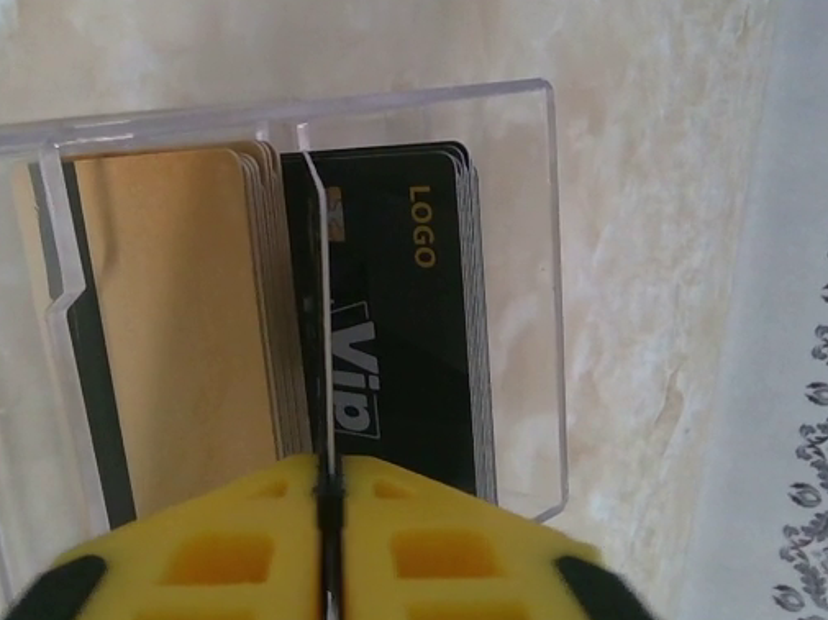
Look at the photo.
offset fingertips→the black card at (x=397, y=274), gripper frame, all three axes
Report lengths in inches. right by 0.5 inches, up by 0.6 inches, forward by 1.4 inches
